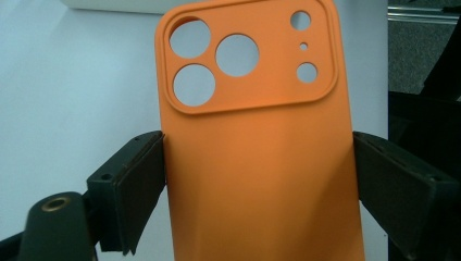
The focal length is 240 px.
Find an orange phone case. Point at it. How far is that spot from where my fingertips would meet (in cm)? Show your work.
Where the fingertips would meet: pixel (250, 146), depth ≈ 11.4 cm
Orange phone case: pixel (263, 193), depth ≈ 8.5 cm
Ahead = object depth - fingertip depth = 8.5 - 11.4 = -2.9 cm
Right of the fingertips ≈ 0.2 cm
Down from the fingertips ≈ 1.5 cm
Distance = √(ahead² + right² + down²) = √((-2.9)² + 0.2² + 1.5²) = 3.3 cm
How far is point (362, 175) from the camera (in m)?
0.080
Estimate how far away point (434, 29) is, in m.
0.916
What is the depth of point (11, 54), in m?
0.278
